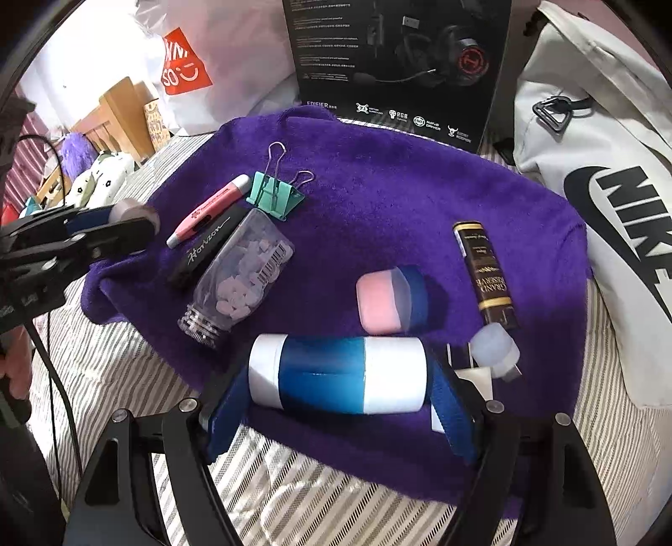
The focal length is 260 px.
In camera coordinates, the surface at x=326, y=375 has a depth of 3.9 inches.
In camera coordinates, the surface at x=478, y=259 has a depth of 5.7 inches.
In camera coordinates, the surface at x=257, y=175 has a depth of 7.2 inches.
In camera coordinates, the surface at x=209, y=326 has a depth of 4.9 inches.
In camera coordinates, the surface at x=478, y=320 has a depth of 5.4 inches.
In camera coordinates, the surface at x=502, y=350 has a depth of 4.3 inches.
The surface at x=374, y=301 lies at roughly 5.2 inches from the camera.
